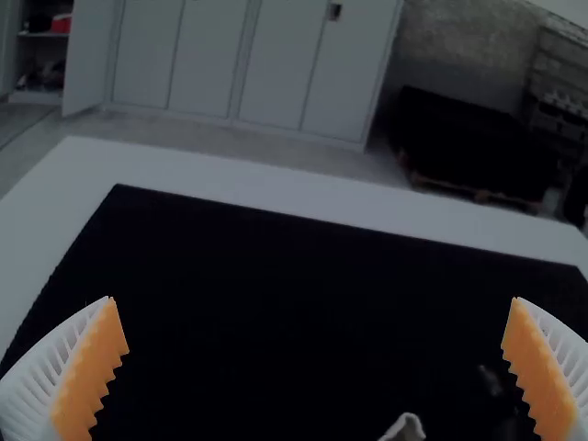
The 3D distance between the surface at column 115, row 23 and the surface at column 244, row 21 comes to 98 cm.
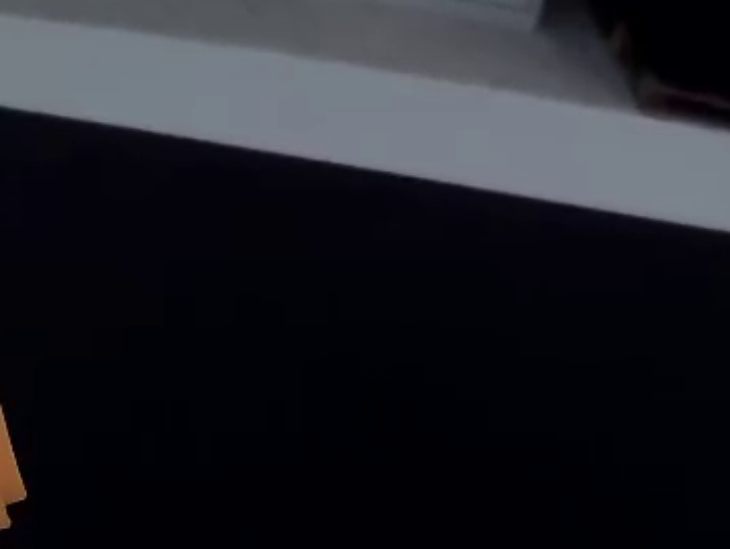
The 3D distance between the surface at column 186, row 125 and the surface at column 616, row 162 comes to 41 cm.
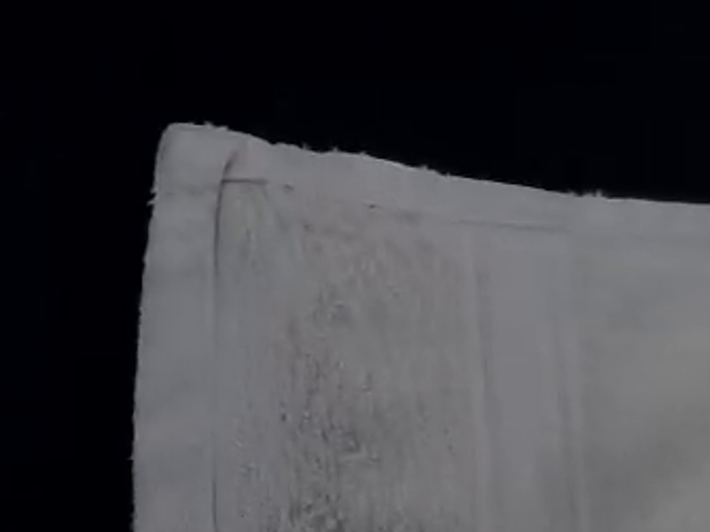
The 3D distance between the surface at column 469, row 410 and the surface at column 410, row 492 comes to 2 cm.
